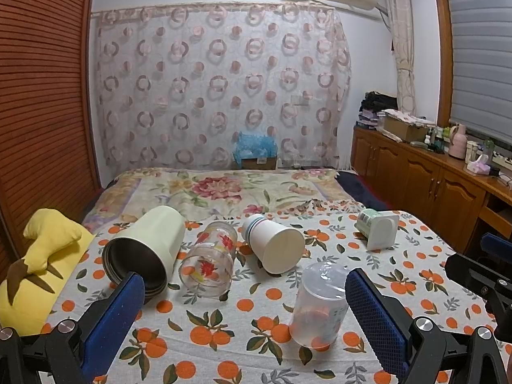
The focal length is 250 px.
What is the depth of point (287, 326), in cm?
26.1
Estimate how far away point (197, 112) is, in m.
2.038
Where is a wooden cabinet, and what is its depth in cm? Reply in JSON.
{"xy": [429, 177], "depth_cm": 130.0}
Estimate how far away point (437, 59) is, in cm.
133.0
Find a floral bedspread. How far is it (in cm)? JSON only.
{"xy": [221, 190], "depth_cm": 130.7}
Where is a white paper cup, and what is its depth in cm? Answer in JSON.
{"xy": [276, 245], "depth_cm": 32.5}
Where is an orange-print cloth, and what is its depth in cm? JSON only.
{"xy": [229, 373], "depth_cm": 20.5}
